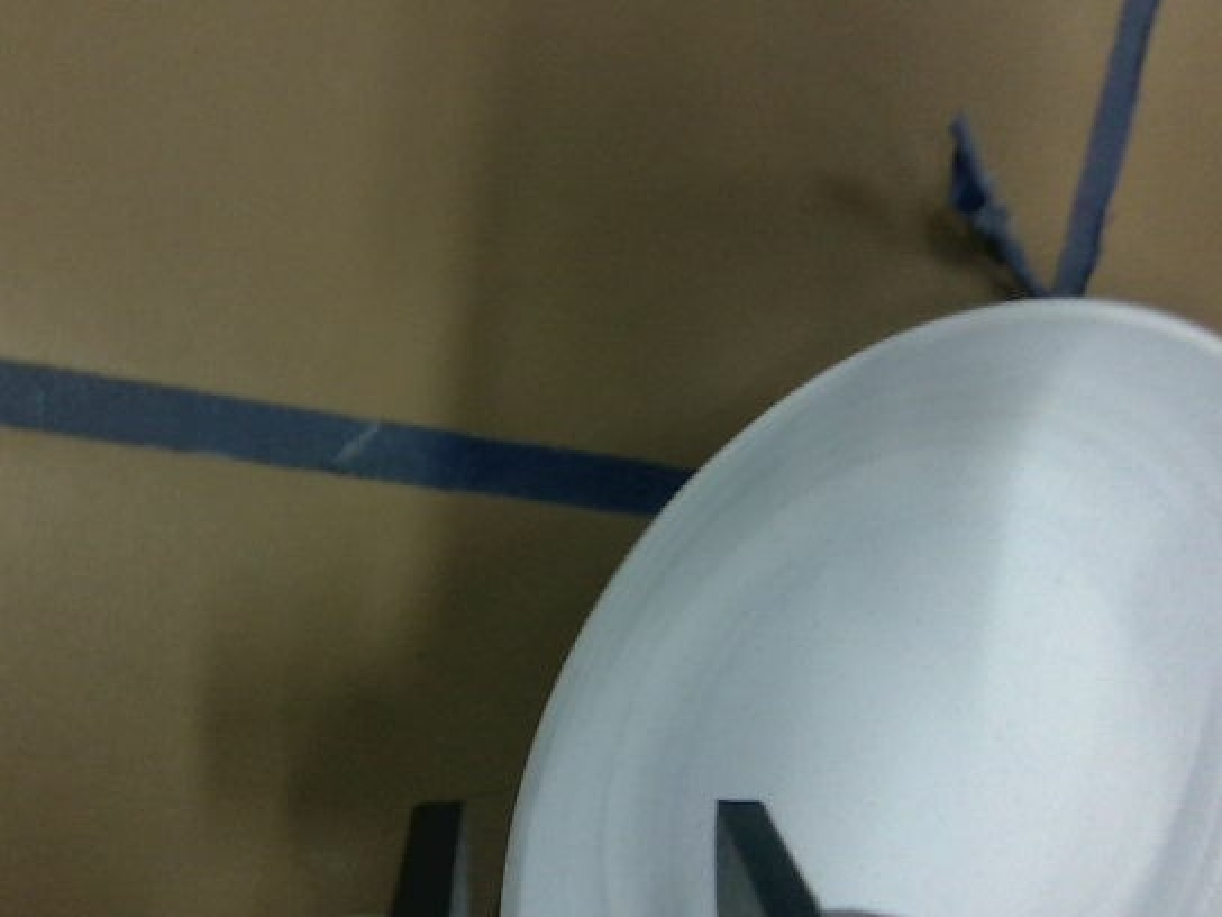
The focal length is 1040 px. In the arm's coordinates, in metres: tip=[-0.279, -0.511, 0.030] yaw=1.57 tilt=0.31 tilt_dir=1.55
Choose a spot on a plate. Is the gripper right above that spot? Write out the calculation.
Plate: at (919, 621)
Where the gripper would land: (543, 806)
Gap right in the image ≈ 0.083 m
Gap up in the image ≈ 0.023 m
Image right, in the arm's axes = (cos(yaw), sin(yaw)) = (cos(1.57), sin(1.57)) = (0.001, 1.000)
Image up, in the arm's axes = (-sin(yaw), cos(yaw)) = (-1.000, 0.001)
Move = gap right × image right + gap up × image up = 0.083 × (0.001, 1.000) + 0.023 × (-1.000, 0.001) = (-0.023, 0.083) m
Goal = tip + move = (-0.279, -0.511) + (-0.023, 0.083) = (-0.302, -0.428) m
Length of the move = √((-0.023)² + 0.083²) = 0.086 m
Lined up (within 0.02 m)? 0.086 ≥ 0.02, so no
